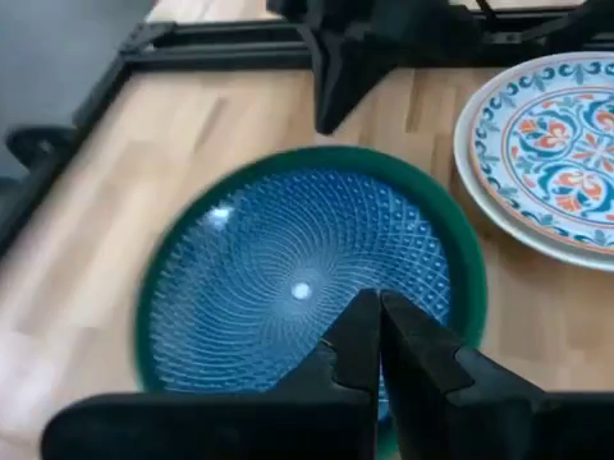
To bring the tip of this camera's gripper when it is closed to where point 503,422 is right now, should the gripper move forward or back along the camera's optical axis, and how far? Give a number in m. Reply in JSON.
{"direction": "back", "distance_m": 0.067}

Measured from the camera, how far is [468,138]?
34.2 centimetres

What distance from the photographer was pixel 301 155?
1.170 feet

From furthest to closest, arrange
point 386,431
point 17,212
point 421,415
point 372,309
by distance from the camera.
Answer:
point 17,212 → point 386,431 → point 372,309 → point 421,415

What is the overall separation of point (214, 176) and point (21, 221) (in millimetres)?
200

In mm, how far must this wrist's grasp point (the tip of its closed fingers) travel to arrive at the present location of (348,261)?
203

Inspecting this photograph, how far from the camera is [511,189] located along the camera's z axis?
0.316 meters

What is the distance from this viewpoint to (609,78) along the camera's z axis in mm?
348

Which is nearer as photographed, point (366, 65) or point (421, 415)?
point (421, 415)

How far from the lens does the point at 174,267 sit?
13.08 inches

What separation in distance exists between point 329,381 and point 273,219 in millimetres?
285

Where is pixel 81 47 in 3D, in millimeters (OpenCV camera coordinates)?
(-1230, -998, 2368)

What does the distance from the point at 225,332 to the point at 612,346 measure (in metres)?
0.260

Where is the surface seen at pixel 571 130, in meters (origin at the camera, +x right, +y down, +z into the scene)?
(0.224, -0.084, 0.333)

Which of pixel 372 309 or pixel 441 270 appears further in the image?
pixel 441 270

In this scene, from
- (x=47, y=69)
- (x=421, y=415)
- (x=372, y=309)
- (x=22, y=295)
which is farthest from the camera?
(x=47, y=69)

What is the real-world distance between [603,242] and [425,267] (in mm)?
130

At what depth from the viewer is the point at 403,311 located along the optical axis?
8.8 cm

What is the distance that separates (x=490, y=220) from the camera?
31.8 centimetres

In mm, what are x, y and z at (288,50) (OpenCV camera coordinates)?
(-20, -205, 477)

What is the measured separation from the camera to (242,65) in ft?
1.637

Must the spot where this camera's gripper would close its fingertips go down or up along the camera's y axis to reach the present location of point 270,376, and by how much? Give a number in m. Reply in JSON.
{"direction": "down", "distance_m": 0.077}

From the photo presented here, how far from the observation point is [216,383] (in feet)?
0.919

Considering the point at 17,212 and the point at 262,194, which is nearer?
the point at 262,194

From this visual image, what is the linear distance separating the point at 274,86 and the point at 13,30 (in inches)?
115.45

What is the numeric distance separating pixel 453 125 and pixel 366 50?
5.64 inches

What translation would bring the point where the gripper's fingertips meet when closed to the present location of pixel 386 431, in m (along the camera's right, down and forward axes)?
(0.028, 0.099, 0.131)
